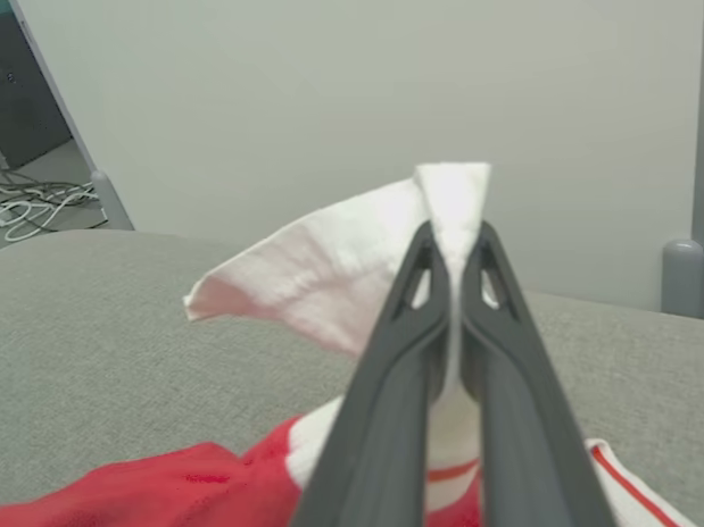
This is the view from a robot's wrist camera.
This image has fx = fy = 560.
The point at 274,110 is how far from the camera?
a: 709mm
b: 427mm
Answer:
a
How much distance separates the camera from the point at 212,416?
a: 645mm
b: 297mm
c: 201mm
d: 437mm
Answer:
b
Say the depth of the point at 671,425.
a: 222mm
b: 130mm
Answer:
a
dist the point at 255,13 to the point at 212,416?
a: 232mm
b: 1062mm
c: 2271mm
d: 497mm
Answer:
d
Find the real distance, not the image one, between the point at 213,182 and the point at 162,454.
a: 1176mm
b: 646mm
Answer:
b
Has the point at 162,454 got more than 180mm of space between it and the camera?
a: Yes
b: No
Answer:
a
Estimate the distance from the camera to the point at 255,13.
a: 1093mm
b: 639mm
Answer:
b
